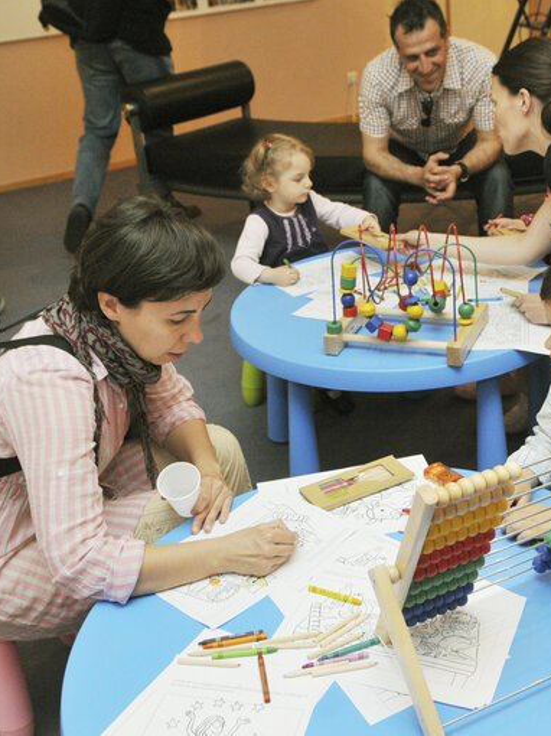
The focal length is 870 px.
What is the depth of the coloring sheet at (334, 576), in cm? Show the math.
Edges: (271, 599), (397, 543)
Physical size: about 22.4 cm
Size in the image = sqrt((397 - 271)^2 + (599 - 543)^2) = 138 px
Depth = focal length * physical size / size in the image = 870 * 22.4 / 138 = 141.2 cm
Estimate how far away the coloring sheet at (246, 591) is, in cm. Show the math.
Edges: (173, 607), (319, 509)
Physical size: about 29.5 cm
Size in the image = sqrt((319 - 173)^2 + (607 - 509)^2) = 176 px
Depth = focal length * physical size / size in the image = 870 * 29.5 / 176 = 145.8 cm
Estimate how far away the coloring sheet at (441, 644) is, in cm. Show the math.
Edges: (349, 698), (524, 597)
Physical size: about 29.5 cm
Size in the image = sqrt((524 - 349)^2 + (698 - 597)^2) = 202 px
Depth = focal length * physical size / size in the image = 870 * 29.5 / 202 = 127.1 cm
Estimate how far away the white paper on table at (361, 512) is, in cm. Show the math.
Edges: (259, 492), (427, 462)
Physical size: about 31.3 cm
Size in the image = sqrt((427 - 259)^2 + (492 - 462)^2) = 171 px
Depth = focal length * physical size / size in the image = 870 * 31.3 / 171 = 159.2 cm
